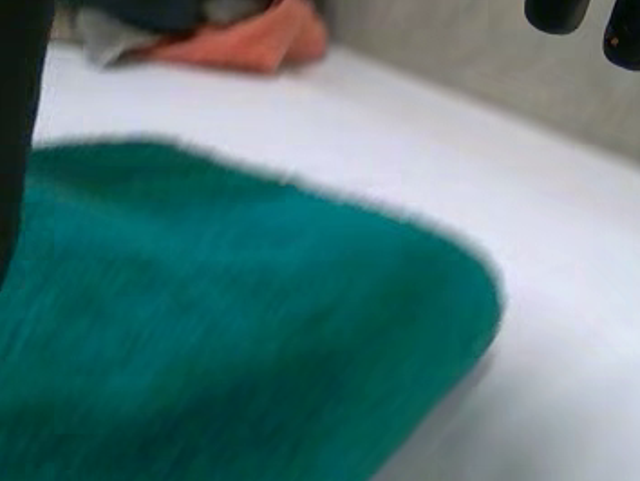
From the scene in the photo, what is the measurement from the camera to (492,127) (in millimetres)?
618

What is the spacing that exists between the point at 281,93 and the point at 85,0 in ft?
0.525

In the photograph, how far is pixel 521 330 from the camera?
0.997ft

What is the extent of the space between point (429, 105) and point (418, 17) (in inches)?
5.49

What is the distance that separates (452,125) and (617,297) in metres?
0.272

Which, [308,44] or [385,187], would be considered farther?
[308,44]

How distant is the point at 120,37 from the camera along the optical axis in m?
0.523

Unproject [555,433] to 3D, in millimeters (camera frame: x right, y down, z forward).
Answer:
(82, 67, 246)

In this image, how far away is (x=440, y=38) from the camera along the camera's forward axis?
2.336 feet

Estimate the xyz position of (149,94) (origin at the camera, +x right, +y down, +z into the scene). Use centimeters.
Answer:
(-11.7, -10.0, 49.0)

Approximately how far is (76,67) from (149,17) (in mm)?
71

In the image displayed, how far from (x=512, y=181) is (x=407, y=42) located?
30.8 cm

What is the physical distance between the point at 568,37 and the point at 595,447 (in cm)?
47.4

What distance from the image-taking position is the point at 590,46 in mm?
612

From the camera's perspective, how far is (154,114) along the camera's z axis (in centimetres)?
45.6

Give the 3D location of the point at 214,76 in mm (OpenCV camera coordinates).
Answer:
(-82, -128, 556)

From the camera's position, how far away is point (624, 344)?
31.0 centimetres

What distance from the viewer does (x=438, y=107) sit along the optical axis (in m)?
0.636

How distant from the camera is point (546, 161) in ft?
1.820

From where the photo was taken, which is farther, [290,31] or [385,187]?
[290,31]
